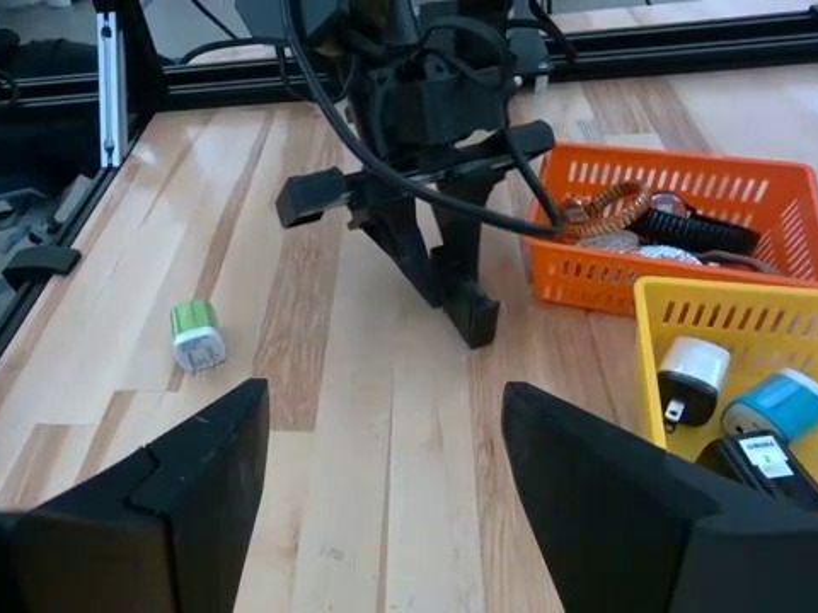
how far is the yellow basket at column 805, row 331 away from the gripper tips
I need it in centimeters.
The gap from the gripper tips to the yellow basket is around 28.4 centimeters.

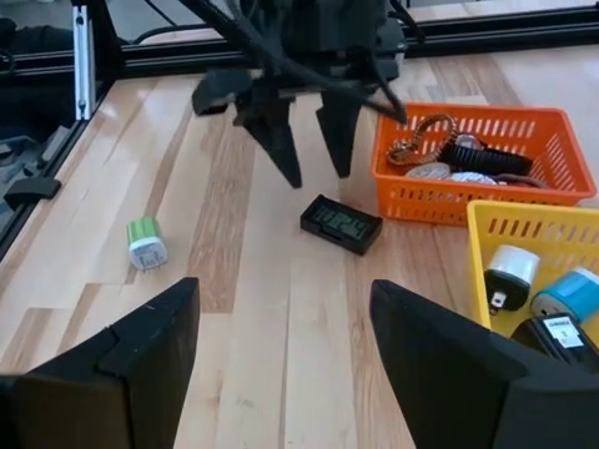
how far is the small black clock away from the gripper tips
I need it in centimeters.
The gap from the gripper tips to the small black clock is around 25.2 centimeters.

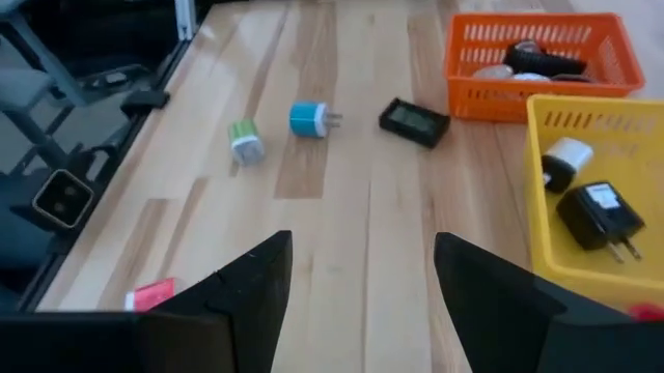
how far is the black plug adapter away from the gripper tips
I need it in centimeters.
The gap from the gripper tips to the black plug adapter is around 20.5 centimeters.

